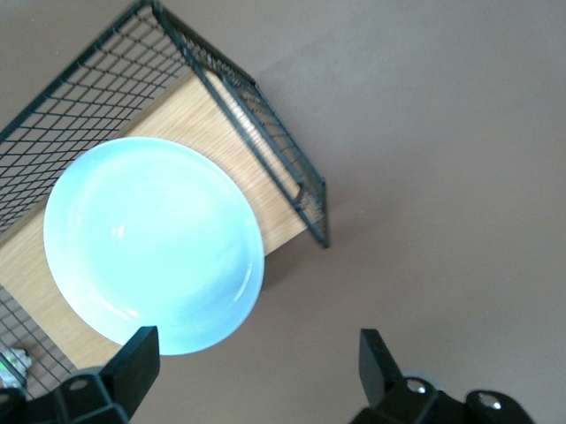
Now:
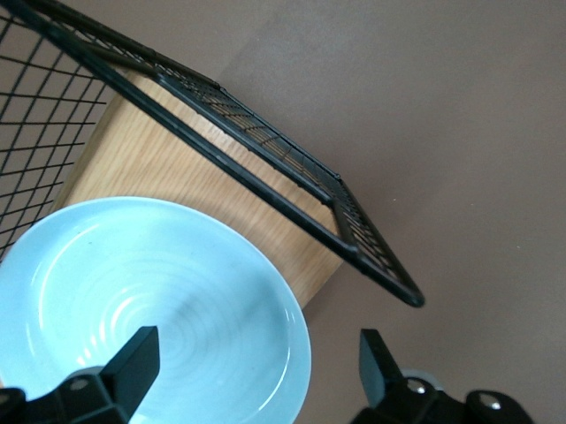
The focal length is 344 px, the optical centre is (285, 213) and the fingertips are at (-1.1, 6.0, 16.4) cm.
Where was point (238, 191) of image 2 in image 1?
[246, 162]
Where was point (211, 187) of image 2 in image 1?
[229, 154]
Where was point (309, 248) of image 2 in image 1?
[282, 215]
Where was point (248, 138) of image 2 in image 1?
[263, 129]
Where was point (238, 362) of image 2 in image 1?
[209, 280]
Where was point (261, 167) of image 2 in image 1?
[267, 150]
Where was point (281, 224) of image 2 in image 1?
[268, 193]
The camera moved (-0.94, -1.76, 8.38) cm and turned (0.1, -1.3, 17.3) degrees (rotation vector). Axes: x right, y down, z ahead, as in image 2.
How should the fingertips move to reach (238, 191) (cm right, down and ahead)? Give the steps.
Match in image 1: (246, 162)
Lens distortion: small
Without the rotation = (246, 162) rotated by (-0.1, 1.3, -17.3) degrees = (241, 175)
Parallax in y = 175 - 191 = -16 px
Pixels from centre = 175 - 213 = -38 px
Depth = (focal length * move down - pixels from centre * move ahead) / parallax = (344 * (-1.76) - (-38) * 8.38) / (-16) = (-605.44 - (-318.44)) / (-16) = -287 / (-16) = 17.9 cm
Right of the camera = (x - centre x) * depth / focal length = (238 - 285) * 17.9 / 344 = -2.4 cm
Down from the camera = (y - centre y) * depth / focal length = (191 - 213) * 17.9 / 344 = -1.1 cm
Offset = (right, down, depth) - fingertips = (-2.4, -1.1, 17.9) - (-1.1, 6.0, 16.4) = (-1.3, -7.1, 1.5) cm
Would the fingertips close on that exact spot? no
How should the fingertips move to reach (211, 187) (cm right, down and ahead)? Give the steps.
Match in image 1: (229, 154)
Lens distortion: small
Without the rotation = (229, 154) rotated by (-0.1, 1.3, -17.3) degrees = (222, 173)
Parallax in y = 173 - 187 = -14 px
Pixels from centre = 173 - 213 = -40 px
Depth = (focal length * move down - pixels from centre * move ahead) / parallax = (344 * (-1.76) - (-40) * 8.38) / (-14) = (-605.44 - (-335.2)) / (-14) = -270.24 / (-14) = 19.3 cm
Right of the camera = (x - centre x) * depth / focal length = (211 - 285) * 19.3 / 344 = -4.2 cm
Down from the camera = (y - centre y) * depth / focal length = (187 - 213) * 19.3 / 344 = -1.5 cm
Offset = (right, down, depth) - fingertips = (-4.2, -1.5, 19.3) - (-1.1, 6.0, 16.4) = (-3.1, -7.5, 2.9) cm
Would the fingertips close on that exact spot? no
